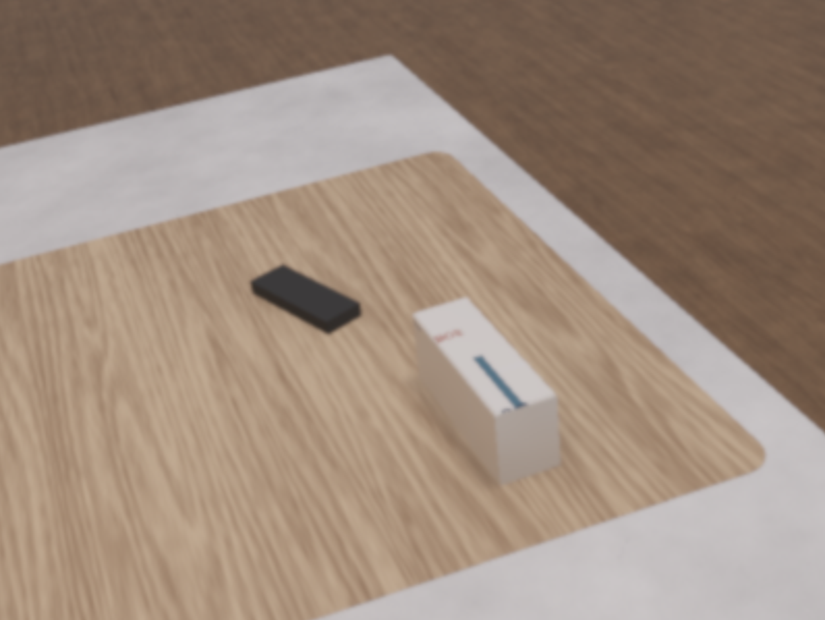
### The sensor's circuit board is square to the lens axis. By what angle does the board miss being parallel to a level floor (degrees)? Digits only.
58

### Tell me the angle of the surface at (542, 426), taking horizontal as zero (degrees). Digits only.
90

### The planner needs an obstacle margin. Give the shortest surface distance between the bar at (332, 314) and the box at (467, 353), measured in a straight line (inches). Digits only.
2.3

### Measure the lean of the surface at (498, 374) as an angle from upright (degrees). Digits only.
90

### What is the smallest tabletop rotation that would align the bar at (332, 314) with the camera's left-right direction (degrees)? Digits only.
47

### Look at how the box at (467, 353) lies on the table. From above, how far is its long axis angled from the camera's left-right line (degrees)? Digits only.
68

